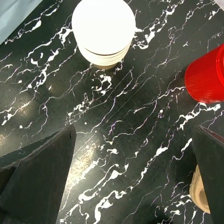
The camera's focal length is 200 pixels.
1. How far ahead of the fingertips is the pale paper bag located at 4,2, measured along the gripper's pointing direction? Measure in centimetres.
26.4 cm in the pointing direction.
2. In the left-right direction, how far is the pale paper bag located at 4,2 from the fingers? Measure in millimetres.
That's 217 mm to the left.
